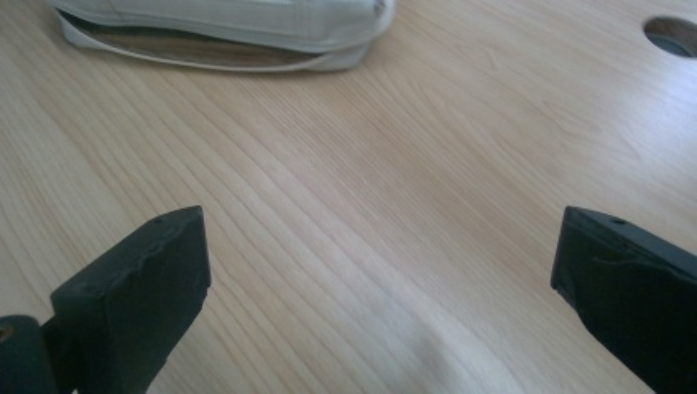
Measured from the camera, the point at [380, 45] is 24.4 cm away.
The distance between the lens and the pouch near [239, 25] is 21.2 cm.
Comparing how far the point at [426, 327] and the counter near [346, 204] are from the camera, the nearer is the point at [426, 327].
